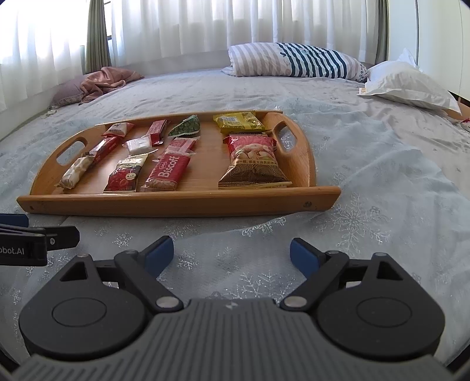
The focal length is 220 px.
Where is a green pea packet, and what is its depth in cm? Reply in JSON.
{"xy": [186, 130], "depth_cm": 32.2}
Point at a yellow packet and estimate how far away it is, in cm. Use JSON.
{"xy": [238, 122], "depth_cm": 33.4}
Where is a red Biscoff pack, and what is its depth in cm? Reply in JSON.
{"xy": [169, 173], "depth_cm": 22.4}
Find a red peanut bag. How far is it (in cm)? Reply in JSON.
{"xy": [254, 160], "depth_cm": 19.9}
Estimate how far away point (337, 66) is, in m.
1.090
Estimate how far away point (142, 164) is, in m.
0.243
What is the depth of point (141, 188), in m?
0.212
